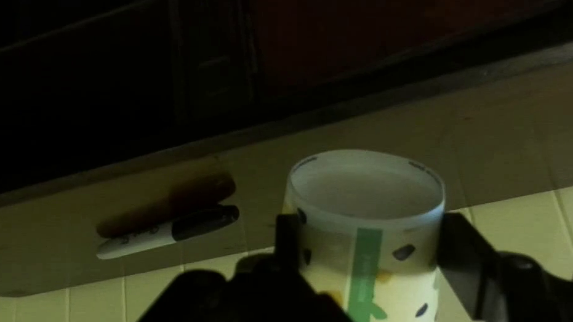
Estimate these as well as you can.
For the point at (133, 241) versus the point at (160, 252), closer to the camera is the point at (133, 241).
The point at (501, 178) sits 356 mm from the camera.
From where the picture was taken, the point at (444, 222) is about 158 mm away.
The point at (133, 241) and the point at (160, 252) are 101 mm apart.
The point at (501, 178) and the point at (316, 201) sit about 257 mm from each other.
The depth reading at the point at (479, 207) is 431 mm.
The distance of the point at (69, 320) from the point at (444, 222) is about 526 mm.
